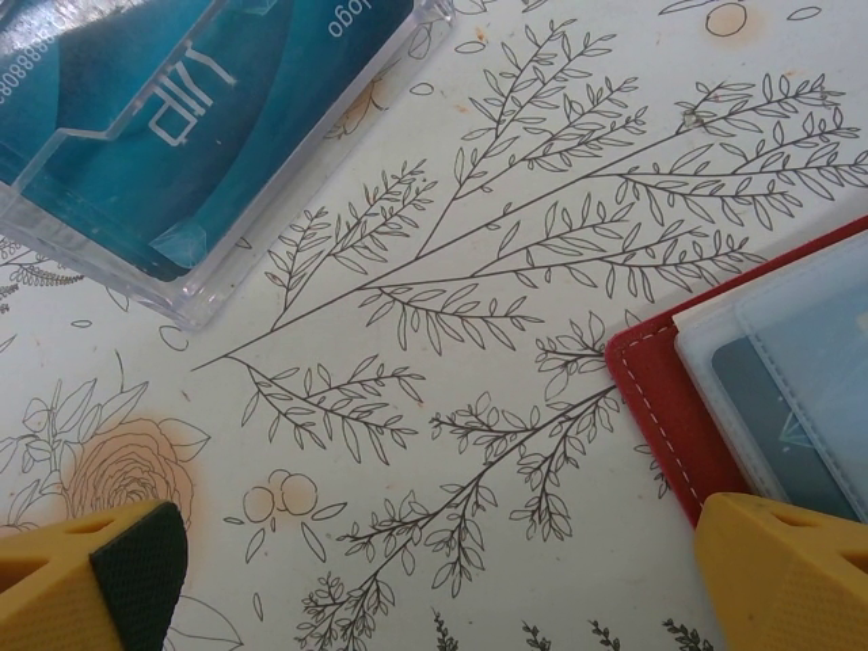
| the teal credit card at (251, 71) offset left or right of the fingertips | 4.2 centimetres left. |
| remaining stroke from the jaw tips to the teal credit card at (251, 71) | 6.2 centimetres. |
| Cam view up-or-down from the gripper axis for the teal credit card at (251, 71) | Up. |
